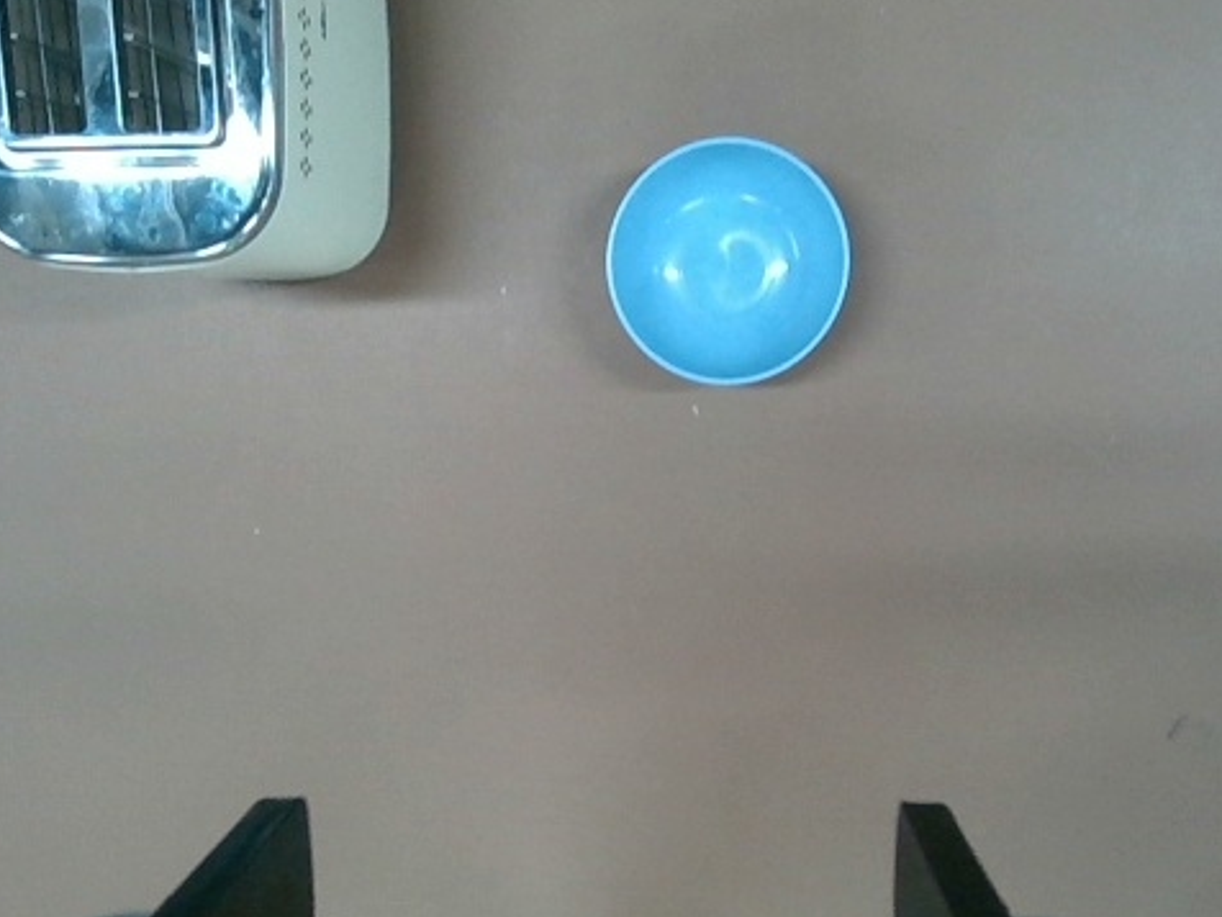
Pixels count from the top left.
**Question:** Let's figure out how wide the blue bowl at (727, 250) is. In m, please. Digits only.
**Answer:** 0.137

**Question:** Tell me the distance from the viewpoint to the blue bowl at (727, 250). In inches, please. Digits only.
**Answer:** 23.0

